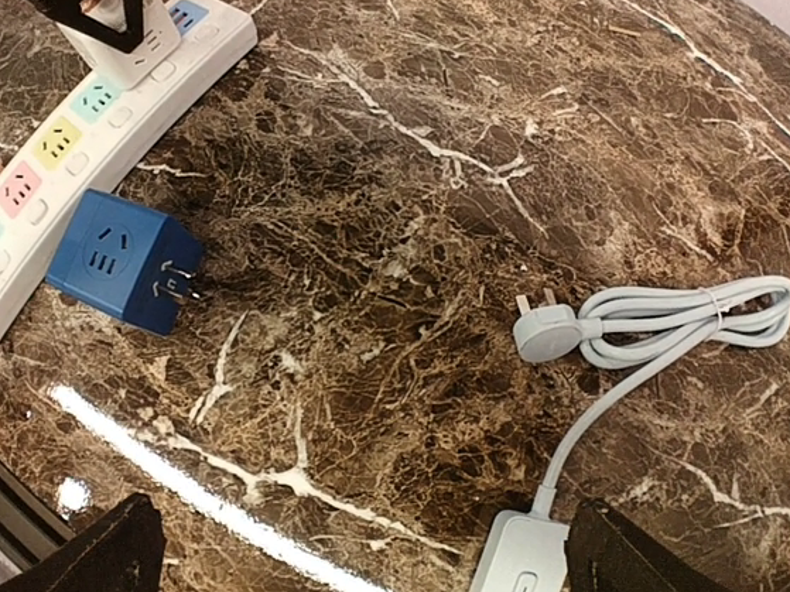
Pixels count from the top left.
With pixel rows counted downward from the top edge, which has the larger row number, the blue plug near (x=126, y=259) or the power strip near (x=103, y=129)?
the blue plug
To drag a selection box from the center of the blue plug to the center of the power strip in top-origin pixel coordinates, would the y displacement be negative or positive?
negative
